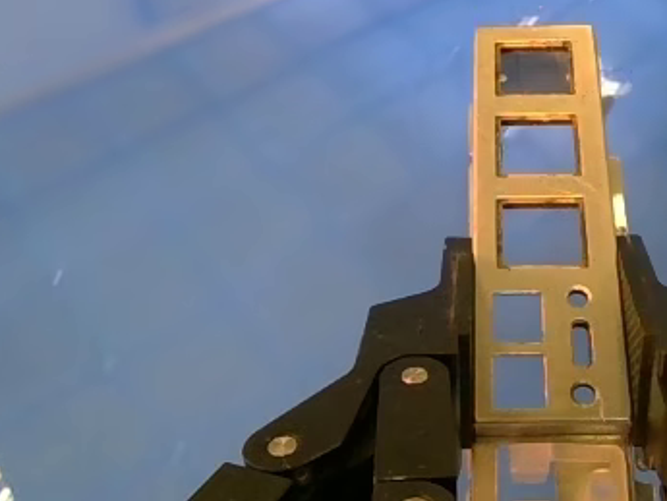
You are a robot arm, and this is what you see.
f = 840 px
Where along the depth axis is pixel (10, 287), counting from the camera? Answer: About 237 mm from the camera.
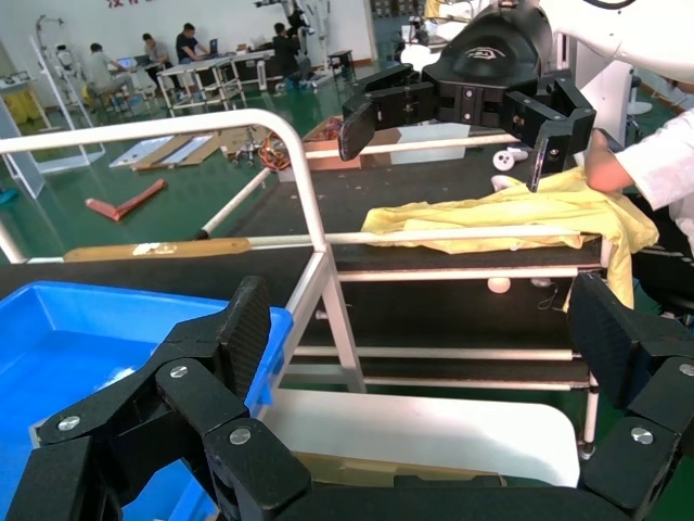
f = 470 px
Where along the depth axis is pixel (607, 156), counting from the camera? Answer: About 1117 mm from the camera.
